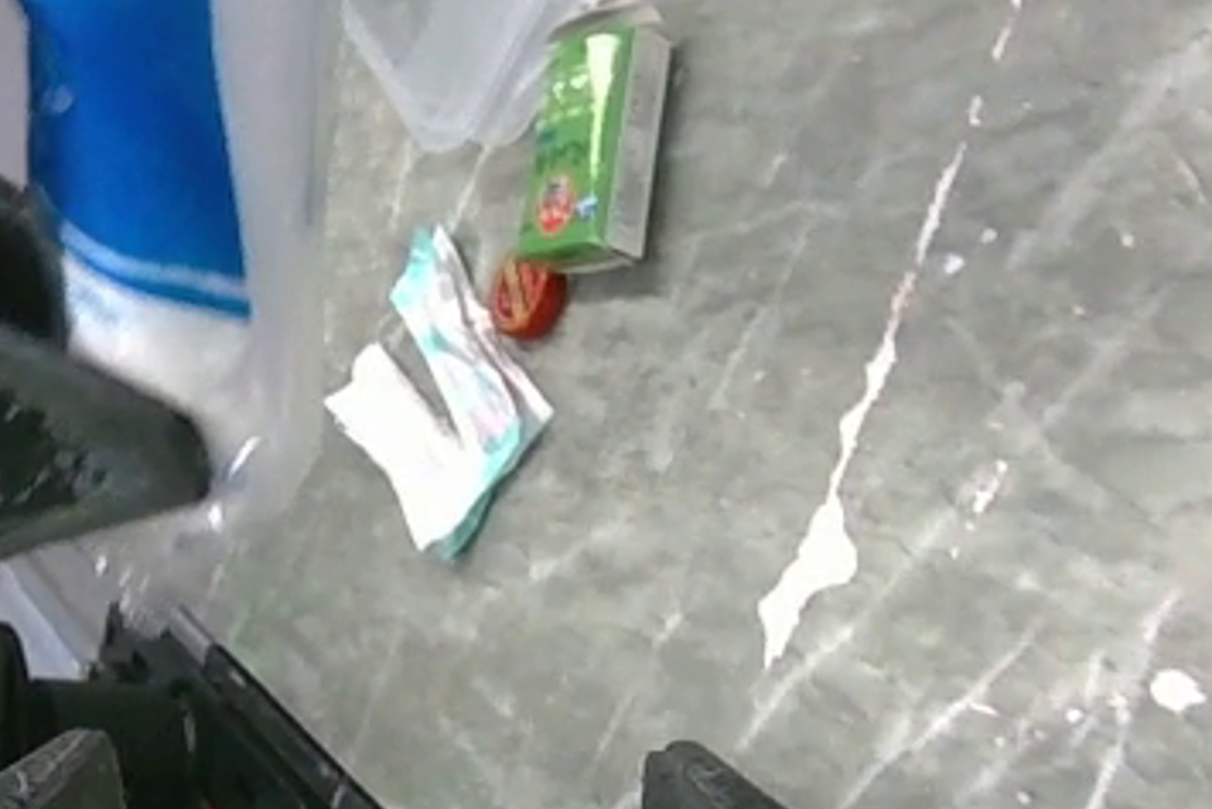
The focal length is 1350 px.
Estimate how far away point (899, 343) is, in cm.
27.8
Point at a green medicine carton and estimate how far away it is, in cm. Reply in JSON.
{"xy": [606, 76], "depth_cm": 33.4}
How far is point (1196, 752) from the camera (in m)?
0.221
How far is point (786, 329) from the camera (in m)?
0.304
